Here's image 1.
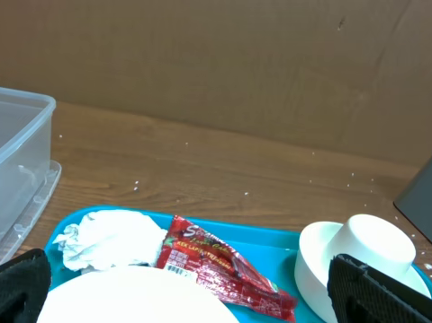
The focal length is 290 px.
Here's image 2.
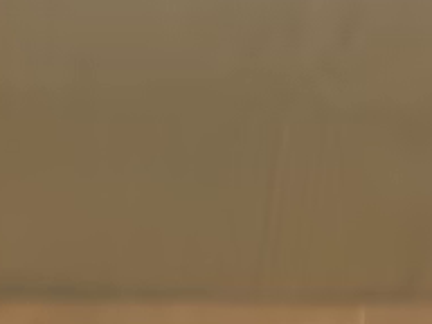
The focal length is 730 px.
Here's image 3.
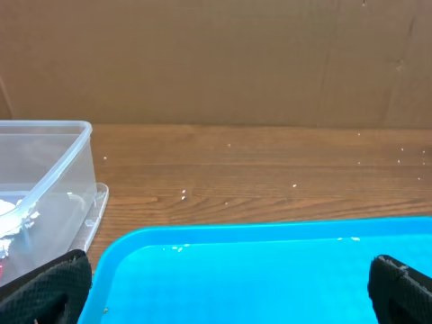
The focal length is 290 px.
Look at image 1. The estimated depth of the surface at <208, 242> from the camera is 28.1 centimetres.
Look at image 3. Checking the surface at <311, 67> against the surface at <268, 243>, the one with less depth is the surface at <268, 243>.
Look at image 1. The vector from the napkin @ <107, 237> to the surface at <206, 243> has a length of 9.3 centimetres.
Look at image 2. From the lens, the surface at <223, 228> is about 64.2 centimetres away.
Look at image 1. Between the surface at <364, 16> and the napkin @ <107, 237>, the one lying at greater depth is the surface at <364, 16>.
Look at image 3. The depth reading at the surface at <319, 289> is 27.0 centimetres.
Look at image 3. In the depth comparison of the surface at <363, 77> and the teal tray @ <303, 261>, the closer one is the teal tray @ <303, 261>.
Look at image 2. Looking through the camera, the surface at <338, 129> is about 64.1 centimetres away.
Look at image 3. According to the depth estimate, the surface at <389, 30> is 51.5 centimetres from the camera.
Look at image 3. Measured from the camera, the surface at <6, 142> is 37.3 centimetres away.
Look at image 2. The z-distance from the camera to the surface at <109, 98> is 59.2 centimetres.
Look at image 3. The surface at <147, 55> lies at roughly 56.1 centimetres from the camera.
